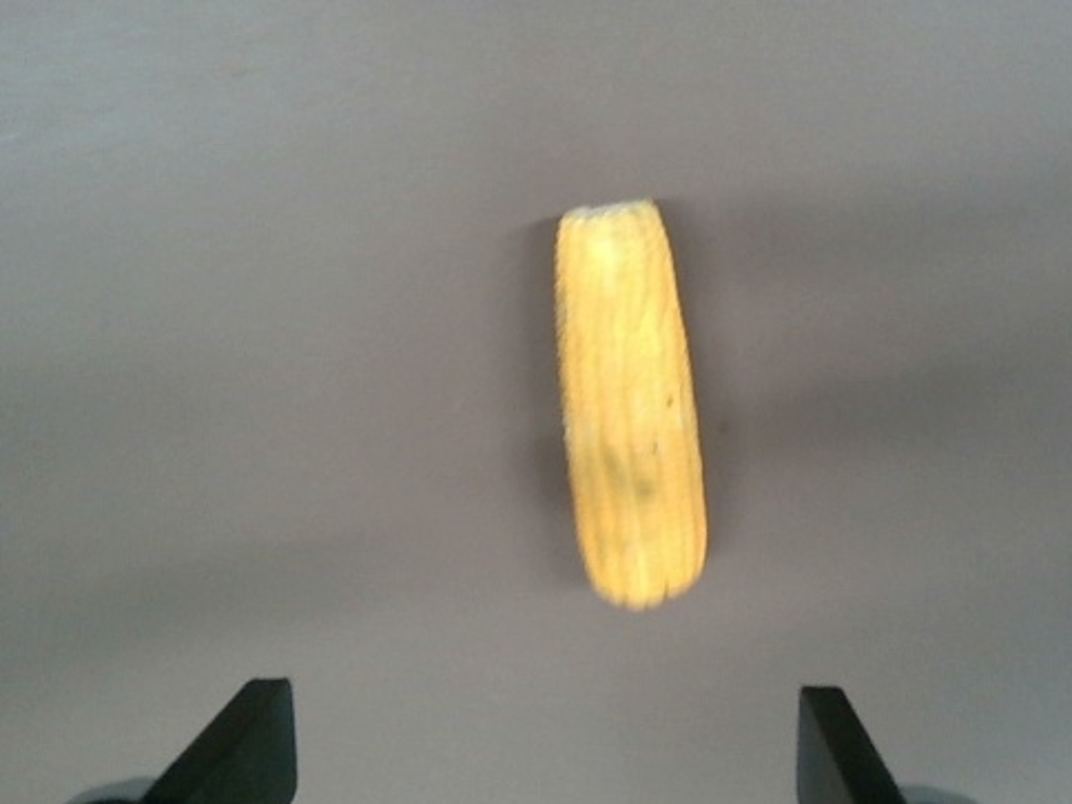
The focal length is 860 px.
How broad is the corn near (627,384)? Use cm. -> That'd be about 5 centimeters.
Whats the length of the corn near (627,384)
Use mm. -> It measures roughly 152 millimeters.
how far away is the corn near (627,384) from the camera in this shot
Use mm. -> Maybe 304 millimeters.
